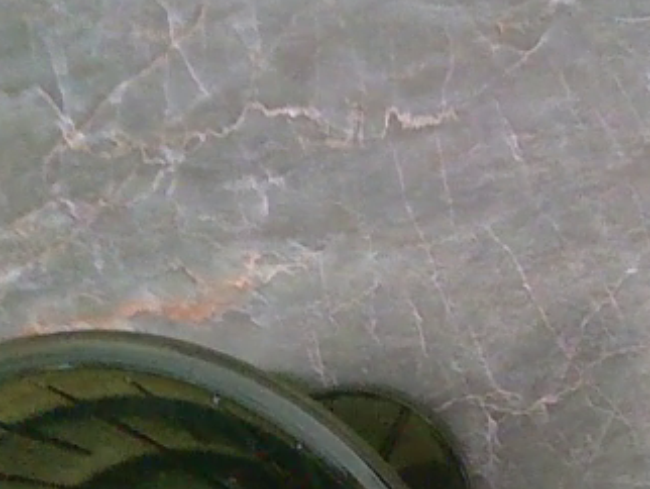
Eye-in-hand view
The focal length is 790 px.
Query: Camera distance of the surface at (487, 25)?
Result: Somewhere near 0.179 m.
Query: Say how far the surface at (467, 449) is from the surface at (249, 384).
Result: It comes to 0.087 m.
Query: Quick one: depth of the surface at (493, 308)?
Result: I'd estimate 0.169 m.
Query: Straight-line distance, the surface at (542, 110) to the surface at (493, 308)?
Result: It comes to 0.045 m.
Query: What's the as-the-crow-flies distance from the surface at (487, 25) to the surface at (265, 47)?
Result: Close to 0.053 m.
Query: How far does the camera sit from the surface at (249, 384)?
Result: Approximately 0.094 m.
